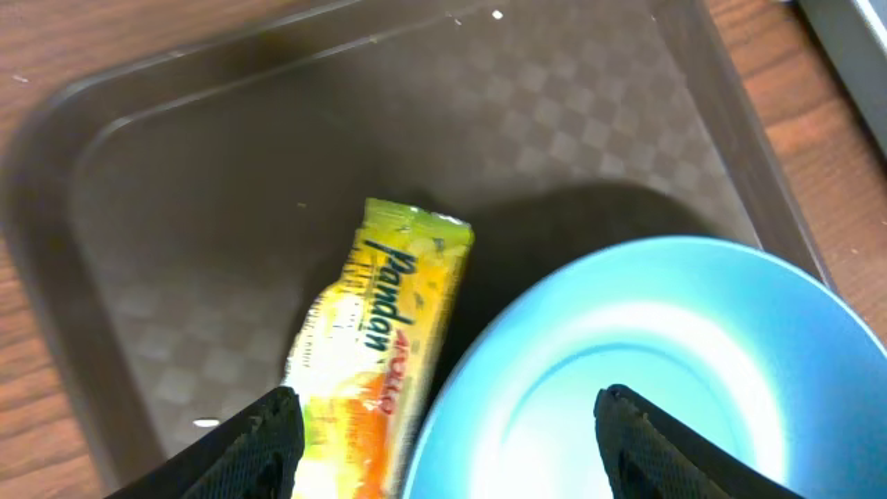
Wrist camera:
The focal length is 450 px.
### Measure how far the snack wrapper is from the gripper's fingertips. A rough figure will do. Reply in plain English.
Estimated at 3 inches.

